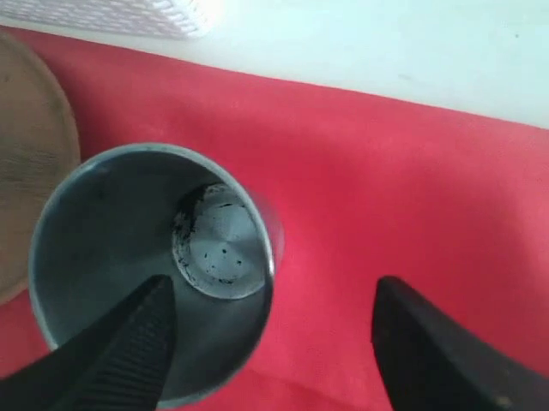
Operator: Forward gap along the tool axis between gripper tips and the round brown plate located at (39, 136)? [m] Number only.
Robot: 0.107
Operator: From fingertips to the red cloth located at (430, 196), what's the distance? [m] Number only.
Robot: 0.080
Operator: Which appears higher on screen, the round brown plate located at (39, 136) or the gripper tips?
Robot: the round brown plate located at (39, 136)
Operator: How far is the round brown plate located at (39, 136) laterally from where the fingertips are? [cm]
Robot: left by 11.6
